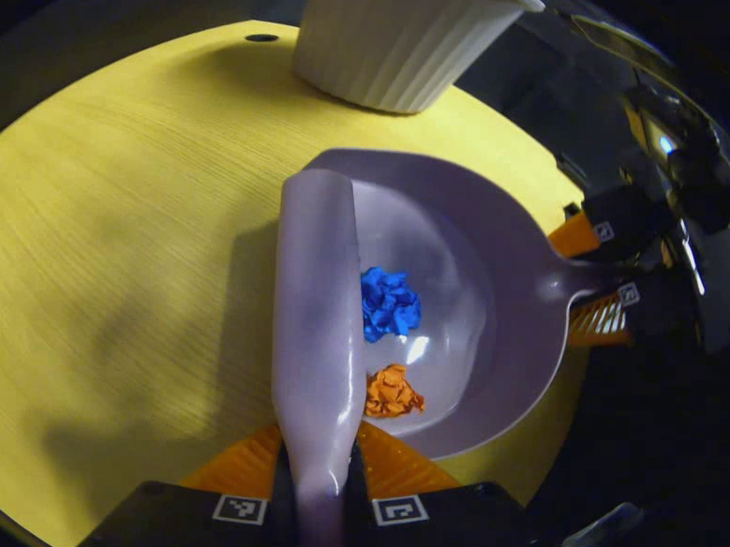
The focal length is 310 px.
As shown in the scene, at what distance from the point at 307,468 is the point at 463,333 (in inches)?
5.58

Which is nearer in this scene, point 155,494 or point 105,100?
point 155,494

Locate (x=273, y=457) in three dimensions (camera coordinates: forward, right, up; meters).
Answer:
(0.090, -0.032, -0.080)

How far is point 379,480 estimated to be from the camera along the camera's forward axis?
0.261 ft

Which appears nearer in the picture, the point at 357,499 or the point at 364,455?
the point at 357,499

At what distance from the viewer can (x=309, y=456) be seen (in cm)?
8.6

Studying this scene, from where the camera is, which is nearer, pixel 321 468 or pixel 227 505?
pixel 227 505

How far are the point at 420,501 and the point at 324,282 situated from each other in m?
0.097

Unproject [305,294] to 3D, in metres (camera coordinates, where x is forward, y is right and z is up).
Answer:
(0.116, -0.024, -0.009)

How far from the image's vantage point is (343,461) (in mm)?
88

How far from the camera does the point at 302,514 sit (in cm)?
7.3

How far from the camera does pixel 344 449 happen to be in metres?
0.090

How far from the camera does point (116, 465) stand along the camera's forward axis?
0.286 ft

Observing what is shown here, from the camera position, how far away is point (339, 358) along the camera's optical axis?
0.107 meters

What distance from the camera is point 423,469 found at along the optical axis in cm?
8.7

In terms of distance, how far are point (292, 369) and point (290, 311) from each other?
0.085ft

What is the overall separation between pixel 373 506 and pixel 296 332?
76 millimetres
